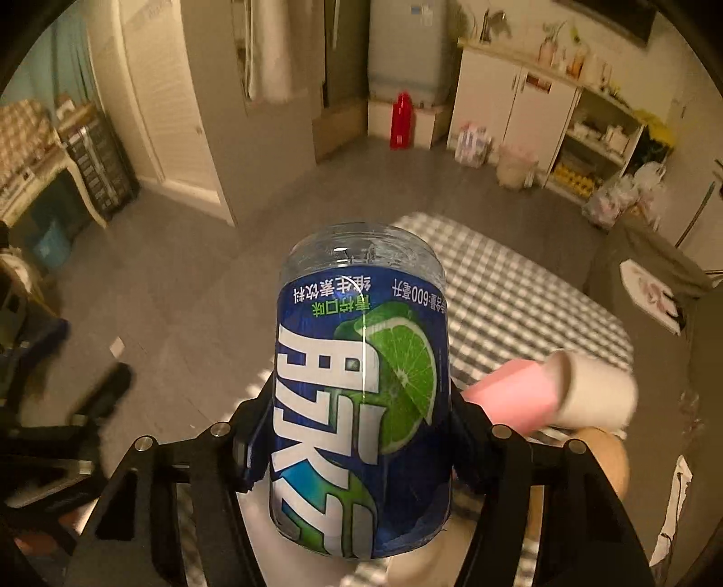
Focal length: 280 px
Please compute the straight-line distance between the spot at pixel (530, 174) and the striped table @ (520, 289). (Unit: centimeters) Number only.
140.2
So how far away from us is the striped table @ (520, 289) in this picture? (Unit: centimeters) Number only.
29.9
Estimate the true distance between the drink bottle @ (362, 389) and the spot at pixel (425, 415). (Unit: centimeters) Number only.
2.2
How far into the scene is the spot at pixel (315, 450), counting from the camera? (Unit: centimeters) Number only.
6.9
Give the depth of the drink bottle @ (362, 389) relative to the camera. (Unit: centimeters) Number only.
7.3
